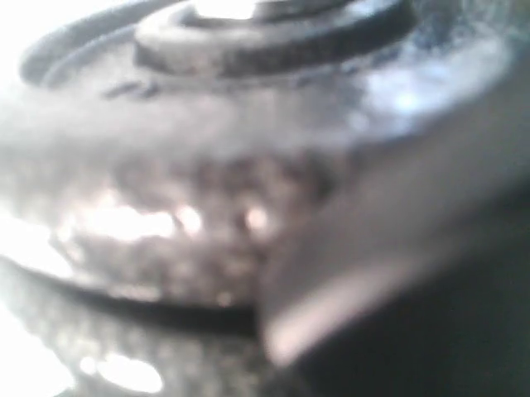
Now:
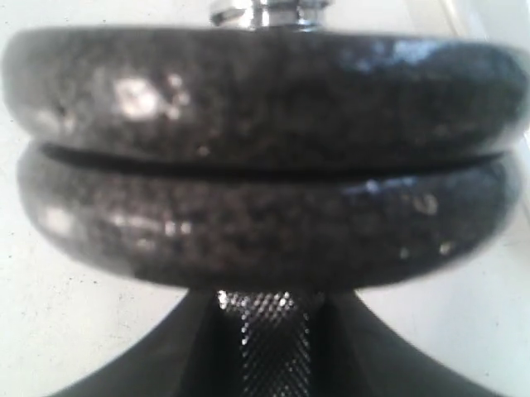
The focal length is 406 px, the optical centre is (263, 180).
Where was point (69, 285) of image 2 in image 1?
out of view
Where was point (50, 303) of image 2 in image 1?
out of view
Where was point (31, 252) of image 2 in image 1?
out of view
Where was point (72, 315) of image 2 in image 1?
out of view
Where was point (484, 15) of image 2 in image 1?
out of view
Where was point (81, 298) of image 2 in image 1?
out of view
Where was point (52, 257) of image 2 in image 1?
out of view
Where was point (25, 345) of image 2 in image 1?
out of view
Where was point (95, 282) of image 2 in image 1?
out of view
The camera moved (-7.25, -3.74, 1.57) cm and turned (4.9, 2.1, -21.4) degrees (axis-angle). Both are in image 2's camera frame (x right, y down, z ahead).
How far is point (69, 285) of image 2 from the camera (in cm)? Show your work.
Match in image 1: out of view, so can't triangulate
Depth ≈ 17.2 cm
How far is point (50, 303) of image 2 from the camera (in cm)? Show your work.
Match in image 1: out of view, so can't triangulate
Depth ≈ 17.0 cm
